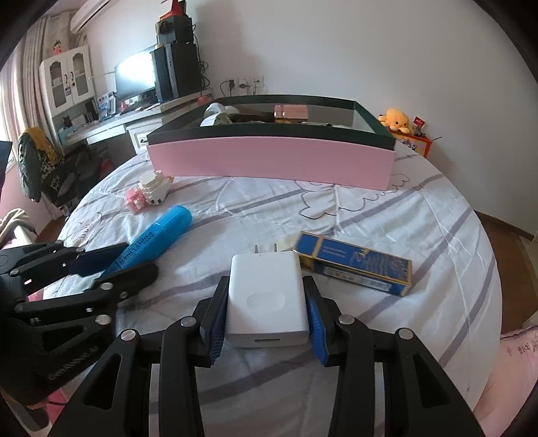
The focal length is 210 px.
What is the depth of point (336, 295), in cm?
11.2
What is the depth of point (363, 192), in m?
0.186
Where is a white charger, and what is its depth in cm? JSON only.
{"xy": [266, 314], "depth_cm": 8.9}
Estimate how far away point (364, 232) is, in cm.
14.6
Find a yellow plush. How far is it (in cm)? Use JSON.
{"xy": [395, 120], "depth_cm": 83.7}
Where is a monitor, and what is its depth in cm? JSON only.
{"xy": [135, 75], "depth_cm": 96.7}
